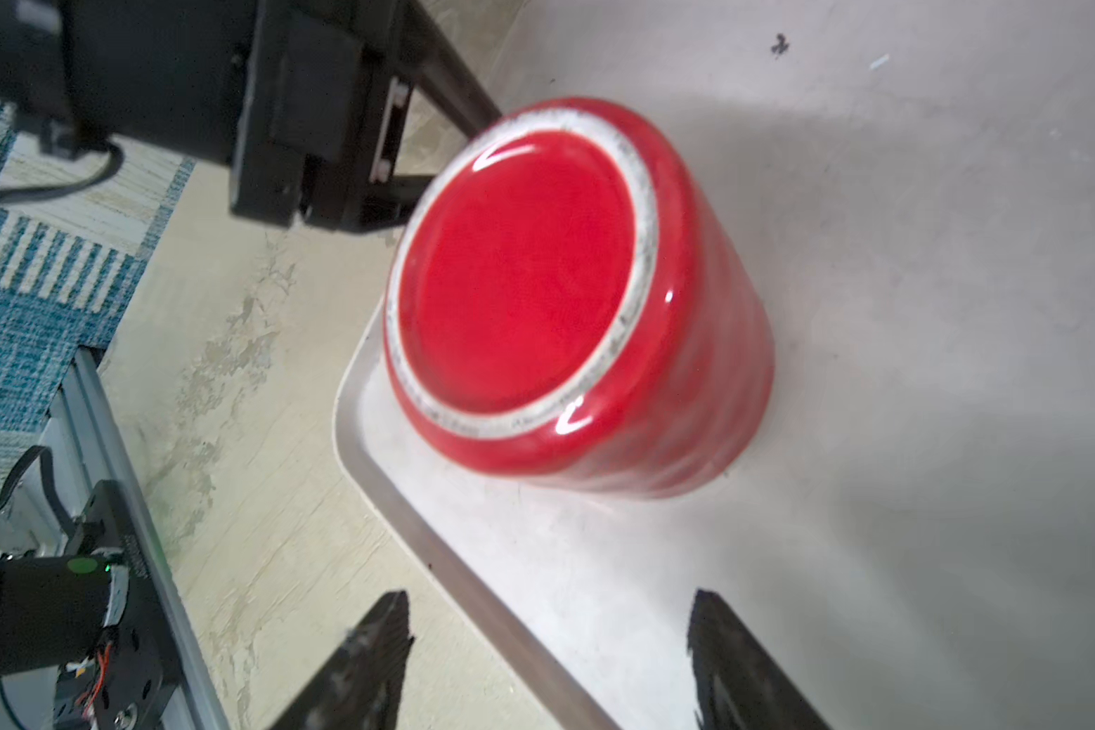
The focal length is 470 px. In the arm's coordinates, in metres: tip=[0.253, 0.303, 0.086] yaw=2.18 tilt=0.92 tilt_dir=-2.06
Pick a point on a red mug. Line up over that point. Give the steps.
Red mug: pixel (573, 397)
Going straight down, the gripper lands at: (662, 591)
Offset right in the picture ≈ 0.014 m, after correcting for the viewing angle (in raw pixels, the point is left of the landing spot)
Offset up in the picture ≈ 0.039 m
Picture right, in the arm's axes = (cos(yaw), sin(yaw)) = (cos(2.18), sin(2.18)) = (-0.572, 0.820)
Picture up, in the arm's axes = (-sin(yaw), cos(yaw)) = (-0.820, -0.572)
Move = offset right × picture right + offset up × picture up = 0.014 × (-0.572, 0.820) + 0.039 × (-0.820, -0.572) = (-0.040, -0.011) m
Target = tip + move = (0.253, 0.303) + (-0.040, -0.011) = (0.213, 0.292) m
Length of the move = √((-0.040)² + (-0.011)²) = 0.041 m
Lined up before the move (within 0.02 m)? 0.041 ≥ 0.02, so no
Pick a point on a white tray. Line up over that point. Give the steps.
White tray: pixel (962, 534)
Going straight down, the gripper lands at: (662, 591)
Offset right in the picture ≈ 0.078 m
Offset up in the picture ≈ 0.017 m
Picture right, in the arm's axes = (cos(yaw), sin(yaw)) = (cos(2.18), sin(2.18)) = (-0.572, 0.820)
Picture up, in the arm's axes = (-sin(yaw), cos(yaw)) = (-0.820, -0.572)
Move = offset right × picture right + offset up × picture up = 0.078 × (-0.572, 0.820) + 0.017 × (-0.820, -0.572) = (-0.059, 0.054) m
Target = tip + move = (0.253, 0.303) + (-0.059, 0.054) = (0.194, 0.357) m
Length of the move = √((-0.059)² + 0.054²) = 0.080 m
Lined up before the move (within 0.02 m)? 0.080 ≥ 0.02, so no
